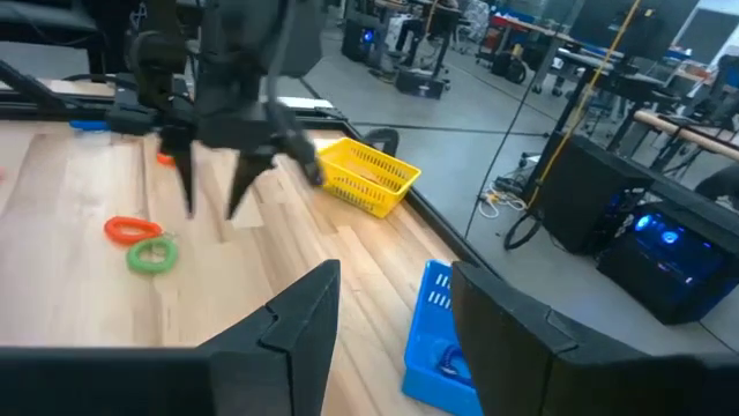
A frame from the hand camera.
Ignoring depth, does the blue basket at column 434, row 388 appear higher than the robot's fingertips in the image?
No
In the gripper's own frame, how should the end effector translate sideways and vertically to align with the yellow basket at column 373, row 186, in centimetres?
Left: 0.1 cm, down: 10.6 cm
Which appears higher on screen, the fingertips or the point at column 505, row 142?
The point at column 505, row 142
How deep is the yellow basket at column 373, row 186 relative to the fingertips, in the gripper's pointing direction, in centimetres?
43.4 cm
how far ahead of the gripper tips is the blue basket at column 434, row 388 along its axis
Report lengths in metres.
0.151 m
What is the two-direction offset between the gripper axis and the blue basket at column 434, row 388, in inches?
Right: 1.9 in, down: 7.9 in
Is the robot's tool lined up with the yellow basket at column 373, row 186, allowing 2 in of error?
No
